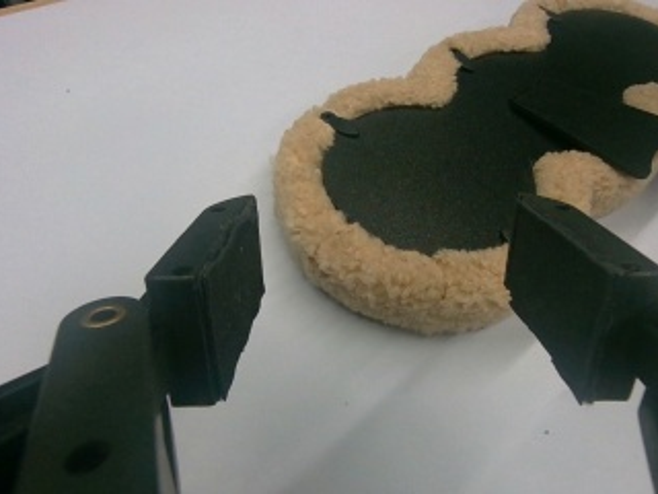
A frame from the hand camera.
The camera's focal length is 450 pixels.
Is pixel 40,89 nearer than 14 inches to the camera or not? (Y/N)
Y.
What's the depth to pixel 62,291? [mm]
~181 millimeters.
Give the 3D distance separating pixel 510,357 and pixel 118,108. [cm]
~24.0 centimeters.
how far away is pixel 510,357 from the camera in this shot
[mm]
~164 millimeters.
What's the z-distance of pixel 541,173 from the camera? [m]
~0.184 meters.
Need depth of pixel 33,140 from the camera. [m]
~0.238 meters.
